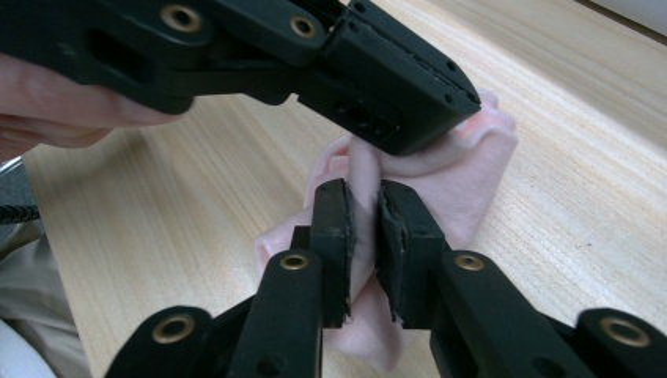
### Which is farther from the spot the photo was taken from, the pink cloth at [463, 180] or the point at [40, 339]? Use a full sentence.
In terms of distance to the camera, between the pink cloth at [463, 180] and the point at [40, 339] the larger belongs to the point at [40, 339].

